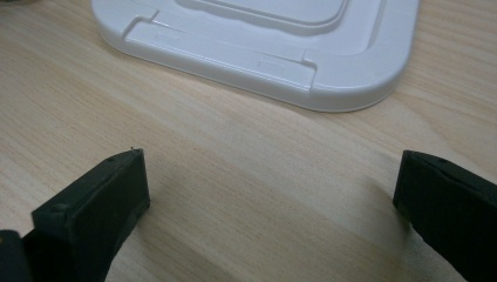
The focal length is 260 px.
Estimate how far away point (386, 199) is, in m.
0.097
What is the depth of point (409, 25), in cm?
12.3
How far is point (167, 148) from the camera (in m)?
0.107
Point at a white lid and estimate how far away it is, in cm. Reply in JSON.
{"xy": [264, 41], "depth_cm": 12.5}
